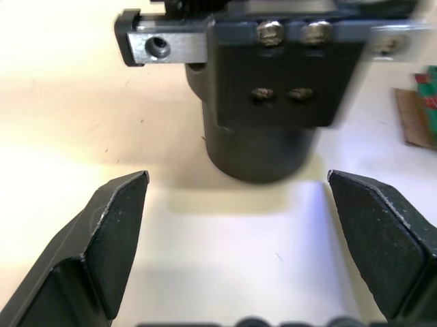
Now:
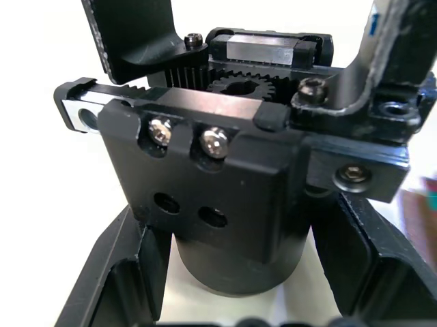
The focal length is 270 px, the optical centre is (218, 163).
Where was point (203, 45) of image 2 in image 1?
out of view
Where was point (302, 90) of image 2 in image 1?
out of view
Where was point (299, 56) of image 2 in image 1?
out of view
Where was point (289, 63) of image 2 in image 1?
out of view
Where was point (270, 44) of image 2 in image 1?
out of view
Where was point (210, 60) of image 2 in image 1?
out of view
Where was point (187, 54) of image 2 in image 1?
out of view
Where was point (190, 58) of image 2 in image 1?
out of view
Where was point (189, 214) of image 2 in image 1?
on the gripper
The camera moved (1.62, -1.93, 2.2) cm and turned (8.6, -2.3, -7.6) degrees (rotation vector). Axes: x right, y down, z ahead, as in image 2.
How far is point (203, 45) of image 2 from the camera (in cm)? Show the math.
Match in image 1: out of view, so can't triangulate
Estimated depth: about 7.4 cm
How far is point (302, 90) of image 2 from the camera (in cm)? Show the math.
Match in image 1: out of view, so can't triangulate
Estimated depth: about 5.3 cm
